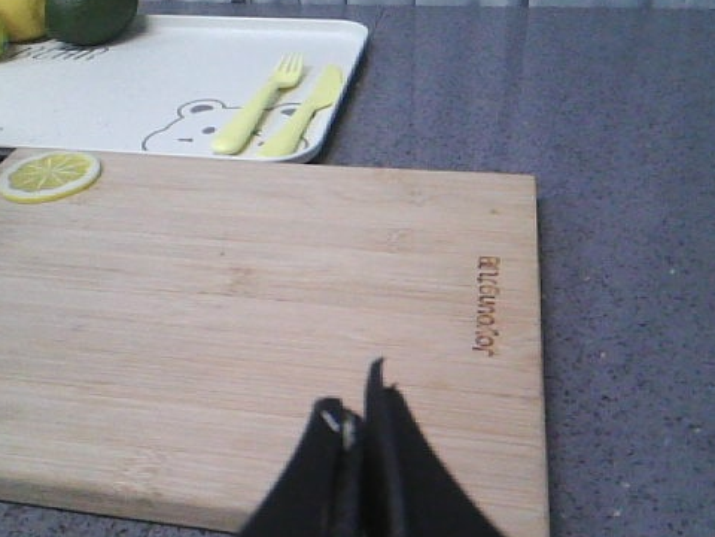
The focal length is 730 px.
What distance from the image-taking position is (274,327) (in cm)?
32.8

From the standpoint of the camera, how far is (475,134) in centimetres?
50.6

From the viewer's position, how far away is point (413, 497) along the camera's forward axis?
83mm

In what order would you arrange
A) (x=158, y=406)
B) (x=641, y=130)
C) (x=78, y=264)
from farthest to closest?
(x=641, y=130)
(x=78, y=264)
(x=158, y=406)

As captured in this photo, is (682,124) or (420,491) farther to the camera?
(682,124)

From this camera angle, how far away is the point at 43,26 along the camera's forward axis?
0.664 m

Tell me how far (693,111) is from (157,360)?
41.3 cm

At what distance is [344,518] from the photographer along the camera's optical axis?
81 mm

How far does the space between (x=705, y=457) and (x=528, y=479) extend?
3.04 inches

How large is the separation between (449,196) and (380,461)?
328 millimetres

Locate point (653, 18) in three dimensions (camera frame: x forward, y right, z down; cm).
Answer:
(67.8, 27.2, -22.9)

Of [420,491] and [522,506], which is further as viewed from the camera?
[522,506]

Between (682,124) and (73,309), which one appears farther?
(682,124)

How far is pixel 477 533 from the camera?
0.076 m

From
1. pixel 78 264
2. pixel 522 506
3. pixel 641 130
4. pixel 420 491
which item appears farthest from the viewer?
pixel 641 130

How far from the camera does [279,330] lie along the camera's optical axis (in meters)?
0.326

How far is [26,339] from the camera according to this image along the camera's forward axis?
32.7 cm

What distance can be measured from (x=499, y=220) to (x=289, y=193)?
0.119 m

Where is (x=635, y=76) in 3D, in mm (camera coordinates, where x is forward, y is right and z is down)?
(574, 216, -149)

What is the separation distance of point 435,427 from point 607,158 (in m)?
0.268

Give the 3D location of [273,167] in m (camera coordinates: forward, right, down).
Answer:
(0.443, -0.051, -0.061)

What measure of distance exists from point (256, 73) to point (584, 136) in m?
0.265

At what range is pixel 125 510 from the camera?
0.268 metres
